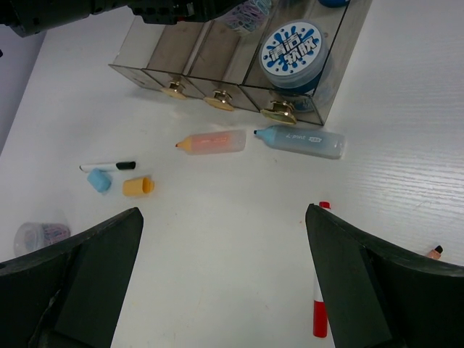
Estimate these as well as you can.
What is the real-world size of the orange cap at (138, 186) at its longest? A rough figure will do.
45 mm

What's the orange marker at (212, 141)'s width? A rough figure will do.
27 mm

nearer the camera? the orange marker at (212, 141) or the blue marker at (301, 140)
the blue marker

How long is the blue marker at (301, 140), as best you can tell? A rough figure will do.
103 mm

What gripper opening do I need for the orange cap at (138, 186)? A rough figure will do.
26 mm

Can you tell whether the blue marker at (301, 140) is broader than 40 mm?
no

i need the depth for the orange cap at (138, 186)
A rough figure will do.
394 mm

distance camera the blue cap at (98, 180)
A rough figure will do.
437 mm

